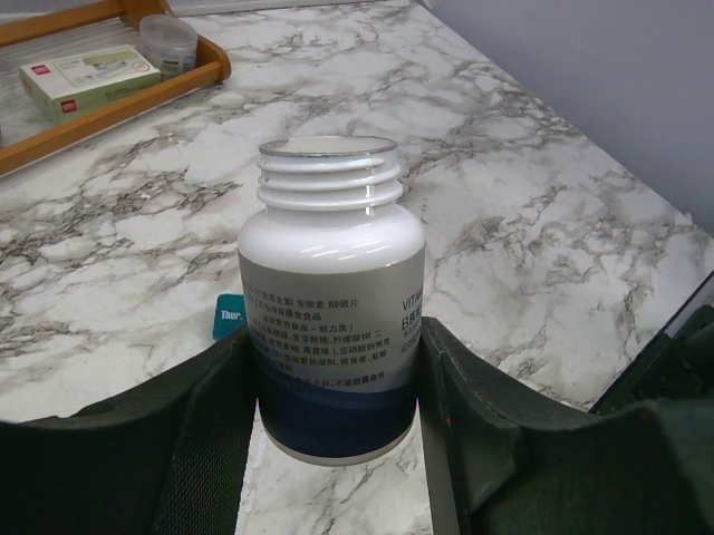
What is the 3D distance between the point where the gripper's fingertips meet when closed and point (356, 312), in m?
0.04

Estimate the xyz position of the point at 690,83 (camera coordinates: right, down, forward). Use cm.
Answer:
(46.4, -26.9, 61.0)

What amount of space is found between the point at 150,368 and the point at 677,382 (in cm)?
49.0

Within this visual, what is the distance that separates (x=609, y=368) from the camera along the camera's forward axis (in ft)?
1.42

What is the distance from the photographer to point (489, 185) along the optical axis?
1.829 ft

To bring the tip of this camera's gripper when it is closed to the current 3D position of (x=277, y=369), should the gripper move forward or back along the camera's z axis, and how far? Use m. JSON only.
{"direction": "back", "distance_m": 0.034}

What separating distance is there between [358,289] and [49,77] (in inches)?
18.62

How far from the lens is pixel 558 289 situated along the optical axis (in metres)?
0.48

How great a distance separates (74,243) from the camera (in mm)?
366

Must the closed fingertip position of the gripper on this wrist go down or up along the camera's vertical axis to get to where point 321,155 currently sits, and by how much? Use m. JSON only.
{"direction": "up", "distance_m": 0.045}

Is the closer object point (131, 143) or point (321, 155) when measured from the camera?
point (321, 155)

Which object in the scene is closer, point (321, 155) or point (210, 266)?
point (321, 155)

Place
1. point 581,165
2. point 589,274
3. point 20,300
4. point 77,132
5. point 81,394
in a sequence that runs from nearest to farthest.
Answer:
point 81,394, point 20,300, point 77,132, point 589,274, point 581,165

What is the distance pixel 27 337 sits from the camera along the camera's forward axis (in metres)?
0.31

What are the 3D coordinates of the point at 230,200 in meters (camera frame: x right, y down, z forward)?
(-0.131, -0.073, 0.436)

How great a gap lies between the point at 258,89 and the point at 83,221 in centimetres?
27.9

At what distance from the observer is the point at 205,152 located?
18.35 inches

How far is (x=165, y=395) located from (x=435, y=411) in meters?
0.06

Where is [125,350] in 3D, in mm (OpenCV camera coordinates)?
(-177, 58, 325)

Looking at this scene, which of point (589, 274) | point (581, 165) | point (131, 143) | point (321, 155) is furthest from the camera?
point (581, 165)

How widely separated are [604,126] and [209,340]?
2.304 feet

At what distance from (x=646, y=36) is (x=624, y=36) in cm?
3.0

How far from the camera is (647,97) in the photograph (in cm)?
65.4

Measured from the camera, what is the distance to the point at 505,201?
1.797 feet

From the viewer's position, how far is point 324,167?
0.10m

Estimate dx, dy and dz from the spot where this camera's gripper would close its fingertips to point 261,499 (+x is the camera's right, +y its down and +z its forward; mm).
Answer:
(-60, 134, 142)

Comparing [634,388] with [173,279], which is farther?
[634,388]
